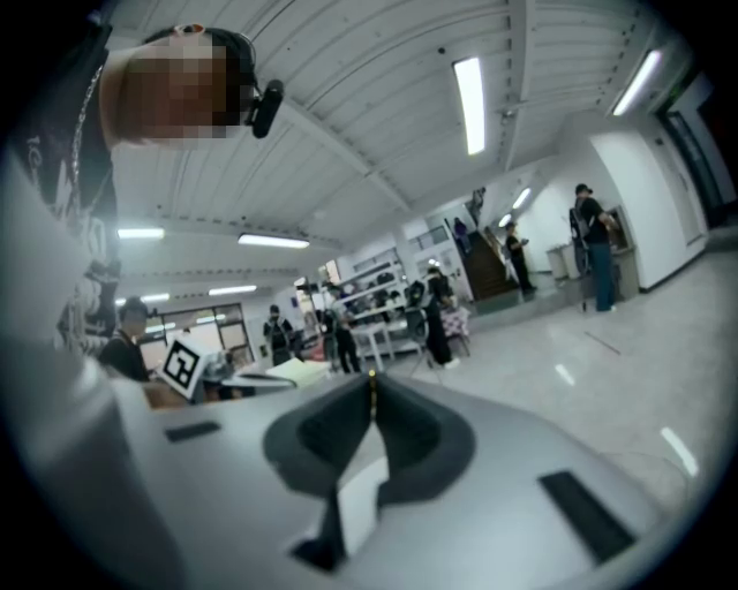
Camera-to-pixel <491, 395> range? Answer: I'd estimate 1.31 m.
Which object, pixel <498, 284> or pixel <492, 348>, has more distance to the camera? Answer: Pixel <498, 284> is farther.
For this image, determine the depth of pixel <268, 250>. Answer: Roughly 3.41 m.
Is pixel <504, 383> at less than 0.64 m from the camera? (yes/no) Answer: No.
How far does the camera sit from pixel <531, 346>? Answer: 1.75 m from the camera.
